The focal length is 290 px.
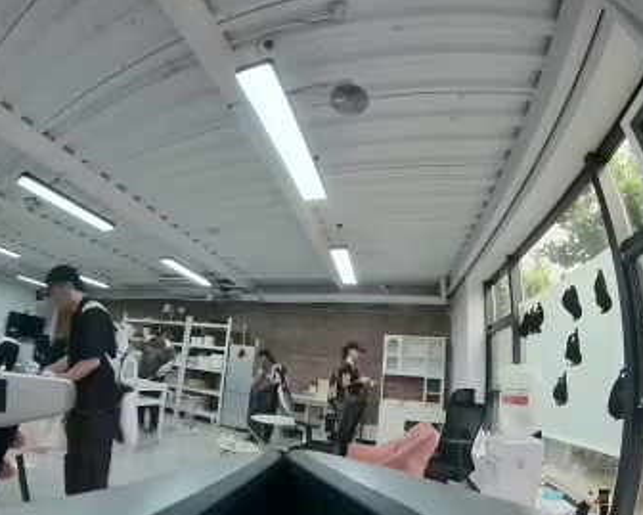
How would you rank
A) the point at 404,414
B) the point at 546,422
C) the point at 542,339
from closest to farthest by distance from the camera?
the point at 546,422, the point at 542,339, the point at 404,414

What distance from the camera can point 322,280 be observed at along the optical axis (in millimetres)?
4911

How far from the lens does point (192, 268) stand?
13.858 ft

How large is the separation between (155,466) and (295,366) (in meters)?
2.75

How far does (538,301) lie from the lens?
232.5 cm

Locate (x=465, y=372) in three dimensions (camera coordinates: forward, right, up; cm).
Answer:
(339.0, 190.8, -142.1)

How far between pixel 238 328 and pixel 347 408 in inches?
124.82

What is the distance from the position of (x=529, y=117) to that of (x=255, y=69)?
5.625ft

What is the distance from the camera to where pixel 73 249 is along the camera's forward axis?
148.03 inches

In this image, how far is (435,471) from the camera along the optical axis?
6.087 ft

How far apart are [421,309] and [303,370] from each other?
219.9 cm

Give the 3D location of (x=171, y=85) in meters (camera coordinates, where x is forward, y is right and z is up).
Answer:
(1.688, -0.955, 1.185)

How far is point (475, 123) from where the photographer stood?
1888 millimetres

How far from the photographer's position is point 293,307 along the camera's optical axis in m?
4.98

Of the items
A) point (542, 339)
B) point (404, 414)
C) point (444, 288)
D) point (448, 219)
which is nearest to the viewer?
point (542, 339)

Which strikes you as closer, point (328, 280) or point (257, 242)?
point (257, 242)

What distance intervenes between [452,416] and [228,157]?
3019 millimetres

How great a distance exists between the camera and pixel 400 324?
454.2cm

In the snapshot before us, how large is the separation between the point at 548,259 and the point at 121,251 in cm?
531.3

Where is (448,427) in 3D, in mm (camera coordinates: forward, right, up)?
(2195, 1168, -1455)

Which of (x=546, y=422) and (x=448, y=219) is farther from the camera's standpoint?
(x=448, y=219)

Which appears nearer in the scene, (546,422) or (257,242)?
(546,422)

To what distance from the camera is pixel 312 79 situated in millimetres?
1708
